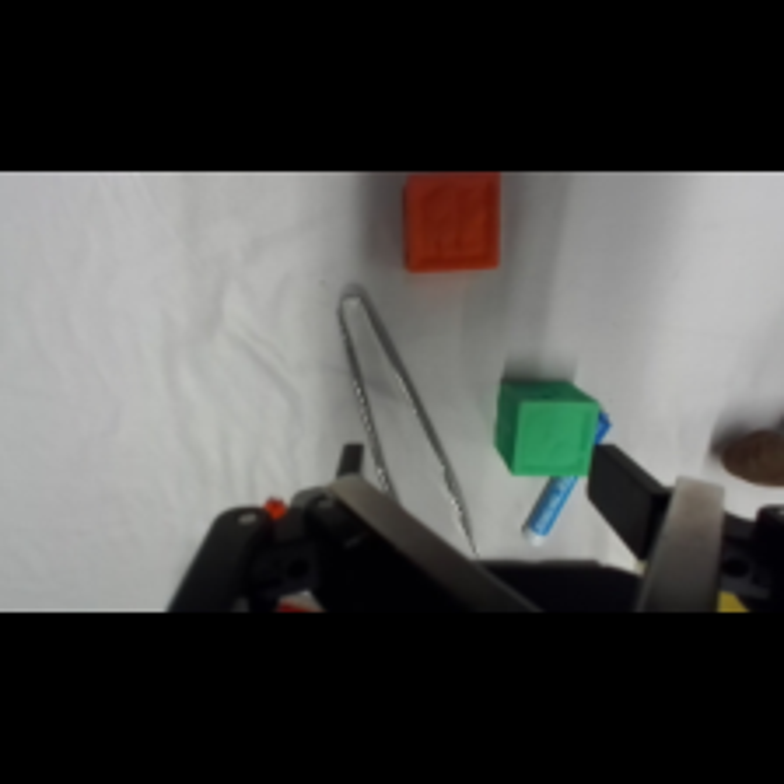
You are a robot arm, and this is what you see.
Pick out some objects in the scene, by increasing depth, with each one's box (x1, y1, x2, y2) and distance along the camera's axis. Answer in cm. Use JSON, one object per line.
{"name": "small red object", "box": [406, 172, 500, 273], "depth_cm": 25.5}
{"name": "green cube", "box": [497, 382, 598, 476], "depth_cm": 29.3}
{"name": "brown oval object", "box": [721, 430, 784, 486], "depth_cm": 31.1}
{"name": "blue marker", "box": [525, 413, 612, 546], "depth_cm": 35.1}

